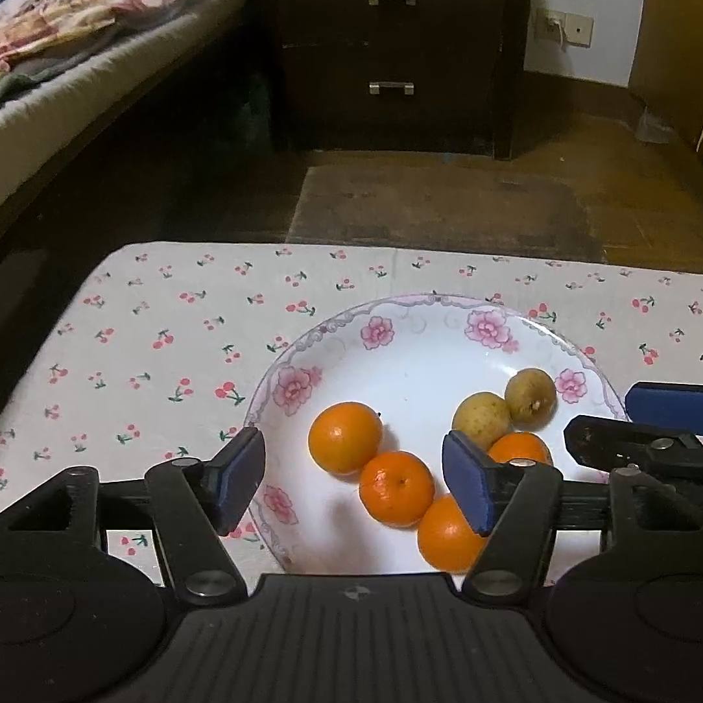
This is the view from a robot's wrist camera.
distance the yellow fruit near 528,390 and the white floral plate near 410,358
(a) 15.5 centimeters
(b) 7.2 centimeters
(b) 7.2 centimeters
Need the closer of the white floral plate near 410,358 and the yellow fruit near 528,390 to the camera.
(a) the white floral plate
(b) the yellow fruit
(b) the yellow fruit
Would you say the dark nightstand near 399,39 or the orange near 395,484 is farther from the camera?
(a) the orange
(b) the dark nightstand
(b) the dark nightstand
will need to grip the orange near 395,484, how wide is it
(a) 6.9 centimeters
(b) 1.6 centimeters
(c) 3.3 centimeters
(c) 3.3 centimeters
